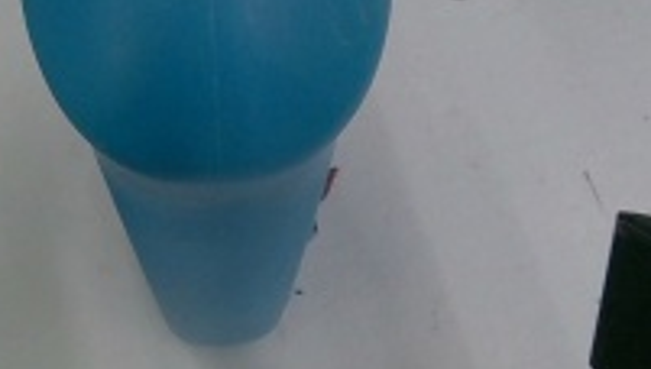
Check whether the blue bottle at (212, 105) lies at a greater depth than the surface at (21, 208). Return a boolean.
false
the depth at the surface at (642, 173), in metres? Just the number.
0.278
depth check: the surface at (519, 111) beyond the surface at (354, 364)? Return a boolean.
true
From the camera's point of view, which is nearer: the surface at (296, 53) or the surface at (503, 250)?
surface at (296, 53)
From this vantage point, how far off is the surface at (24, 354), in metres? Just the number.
0.226
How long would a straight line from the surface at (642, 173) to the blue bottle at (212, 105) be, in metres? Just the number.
0.229
